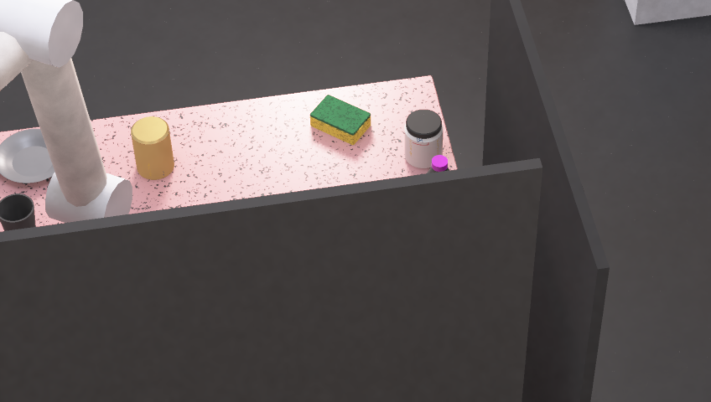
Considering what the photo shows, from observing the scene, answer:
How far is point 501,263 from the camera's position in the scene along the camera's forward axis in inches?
111.86

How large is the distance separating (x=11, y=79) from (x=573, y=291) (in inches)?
41.00

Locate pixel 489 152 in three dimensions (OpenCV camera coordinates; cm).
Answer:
(28.5, -10.3, 377.1)

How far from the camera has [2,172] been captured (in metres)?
3.444

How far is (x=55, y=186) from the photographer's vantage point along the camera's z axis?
123.97 inches

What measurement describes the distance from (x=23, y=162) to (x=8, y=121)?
3.608 ft

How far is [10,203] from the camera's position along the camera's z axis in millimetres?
3306

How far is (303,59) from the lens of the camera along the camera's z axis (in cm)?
467.9

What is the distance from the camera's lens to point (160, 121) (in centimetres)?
340.3

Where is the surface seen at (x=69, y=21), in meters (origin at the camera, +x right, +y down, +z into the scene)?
(-0.450, -0.283, 2.779)

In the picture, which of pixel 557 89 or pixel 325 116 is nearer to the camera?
pixel 325 116

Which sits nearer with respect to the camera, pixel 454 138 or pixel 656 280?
pixel 656 280

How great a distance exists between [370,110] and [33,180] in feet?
2.243

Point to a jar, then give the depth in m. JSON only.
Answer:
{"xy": [422, 137], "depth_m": 3.389}

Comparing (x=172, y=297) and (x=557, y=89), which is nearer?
(x=172, y=297)

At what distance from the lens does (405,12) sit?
478.8 cm

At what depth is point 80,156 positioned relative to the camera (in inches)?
118.97

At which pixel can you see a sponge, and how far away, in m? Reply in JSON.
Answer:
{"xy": [340, 119], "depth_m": 3.501}

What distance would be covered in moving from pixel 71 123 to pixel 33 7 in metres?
0.268
